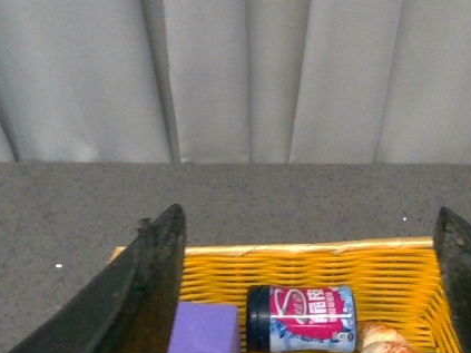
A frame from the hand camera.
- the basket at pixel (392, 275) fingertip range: 10.9 inches
